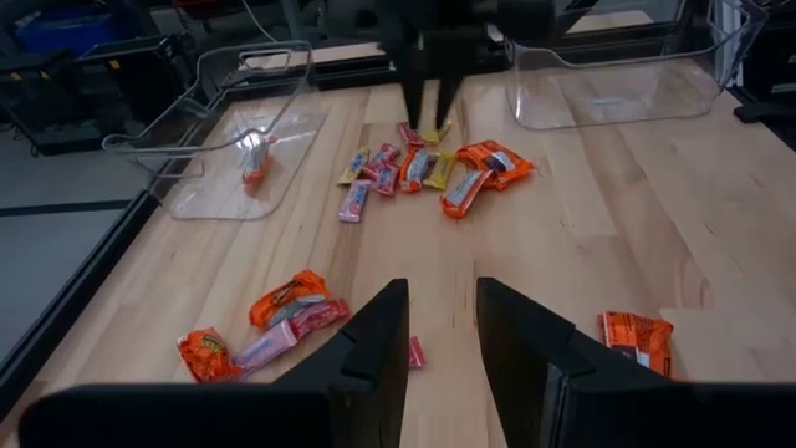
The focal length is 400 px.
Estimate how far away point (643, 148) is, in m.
0.447
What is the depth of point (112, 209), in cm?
195.7
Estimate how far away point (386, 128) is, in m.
0.553
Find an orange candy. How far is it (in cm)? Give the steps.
Position in the image: (307, 285)
Edge pixels: (249, 317), (324, 280)
Span in pixels = sqrt((324 - 249)^2 + (317 - 280)^2) = 84 px
True span ≈ 6.9 cm
Distance from the camera = focal length * true span / span in pixels = 400 * 6.9 / 84 = 32.9 cm
